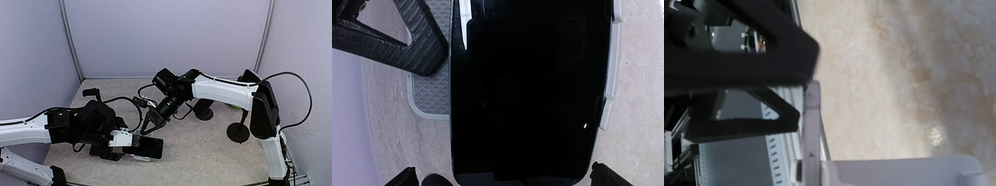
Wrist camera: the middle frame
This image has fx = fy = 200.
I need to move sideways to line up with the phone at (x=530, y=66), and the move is 1.0 centimeters right.
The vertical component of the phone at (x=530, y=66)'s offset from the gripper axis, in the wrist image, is 5.7 centimeters up.
